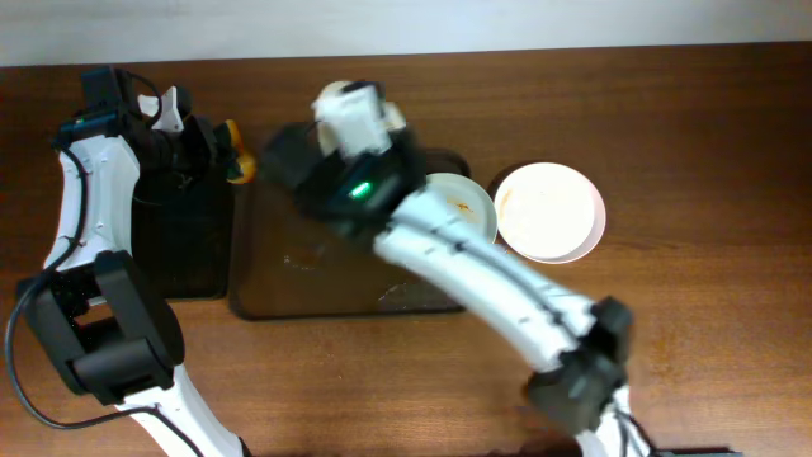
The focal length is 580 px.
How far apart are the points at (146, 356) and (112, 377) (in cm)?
3.7
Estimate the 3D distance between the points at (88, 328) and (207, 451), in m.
0.195
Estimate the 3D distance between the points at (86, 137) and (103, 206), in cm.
11.3
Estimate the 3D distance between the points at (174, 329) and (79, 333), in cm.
7.9
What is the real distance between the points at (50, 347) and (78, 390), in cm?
4.9
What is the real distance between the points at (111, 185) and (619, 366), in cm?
50.8
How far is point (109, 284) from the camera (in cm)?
48.1
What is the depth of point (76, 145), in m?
0.600
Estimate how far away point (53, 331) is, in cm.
48.4
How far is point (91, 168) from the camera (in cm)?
57.3
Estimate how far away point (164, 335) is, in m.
0.517
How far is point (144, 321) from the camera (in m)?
0.498
